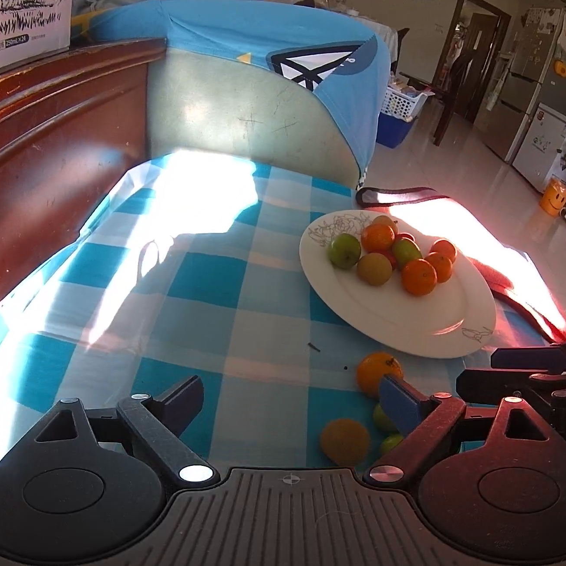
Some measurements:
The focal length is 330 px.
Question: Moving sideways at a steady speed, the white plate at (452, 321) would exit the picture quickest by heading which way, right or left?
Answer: Right

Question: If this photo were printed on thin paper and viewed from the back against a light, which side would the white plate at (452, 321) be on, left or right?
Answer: Left

